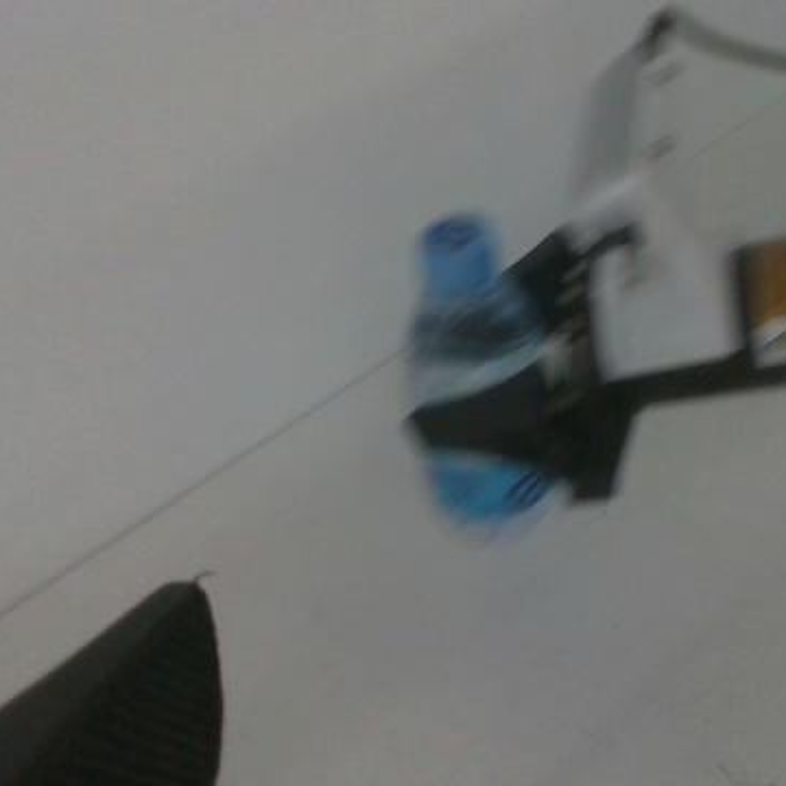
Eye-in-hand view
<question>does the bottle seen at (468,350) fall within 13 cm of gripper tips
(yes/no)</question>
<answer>No</answer>
